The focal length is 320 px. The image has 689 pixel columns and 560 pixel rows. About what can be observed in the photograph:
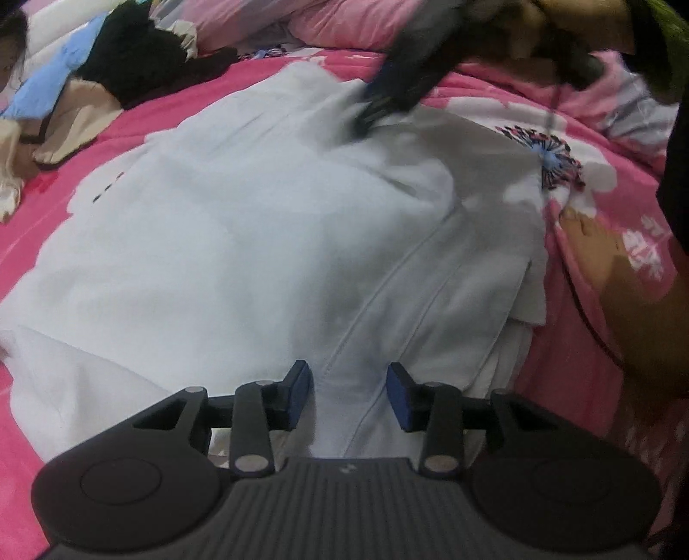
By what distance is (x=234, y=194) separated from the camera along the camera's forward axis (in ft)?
0.649

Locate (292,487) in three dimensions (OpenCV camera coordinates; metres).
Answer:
(-0.010, 0.036, 0.052)

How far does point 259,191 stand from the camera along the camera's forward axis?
196mm

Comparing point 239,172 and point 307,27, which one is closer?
point 239,172

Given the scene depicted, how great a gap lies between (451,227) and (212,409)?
0.479 ft

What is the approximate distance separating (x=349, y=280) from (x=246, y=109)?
203 millimetres

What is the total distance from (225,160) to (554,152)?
0.336 metres

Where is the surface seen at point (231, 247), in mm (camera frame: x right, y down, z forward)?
(-65, -29, 175)

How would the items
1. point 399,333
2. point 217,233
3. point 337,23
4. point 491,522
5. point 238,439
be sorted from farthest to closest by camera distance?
point 337,23
point 217,233
point 399,333
point 238,439
point 491,522

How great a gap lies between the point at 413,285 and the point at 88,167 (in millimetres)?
408

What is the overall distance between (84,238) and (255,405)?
22.0cm

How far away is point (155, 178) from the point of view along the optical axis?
0.211 m

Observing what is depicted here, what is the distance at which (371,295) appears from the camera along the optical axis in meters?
0.150

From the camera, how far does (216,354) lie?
0.141 meters

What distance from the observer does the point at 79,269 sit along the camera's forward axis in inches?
6.88

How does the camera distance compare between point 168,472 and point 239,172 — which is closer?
point 168,472

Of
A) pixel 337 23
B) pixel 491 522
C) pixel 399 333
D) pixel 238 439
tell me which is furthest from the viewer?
pixel 337 23

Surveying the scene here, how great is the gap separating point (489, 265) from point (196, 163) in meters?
0.220

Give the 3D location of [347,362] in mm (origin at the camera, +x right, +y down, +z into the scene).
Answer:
(1, 28, 139)

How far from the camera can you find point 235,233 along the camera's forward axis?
18.0cm

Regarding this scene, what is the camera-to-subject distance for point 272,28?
436 millimetres

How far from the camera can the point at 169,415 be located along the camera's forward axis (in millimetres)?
79

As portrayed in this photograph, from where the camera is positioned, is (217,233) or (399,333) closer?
(399,333)
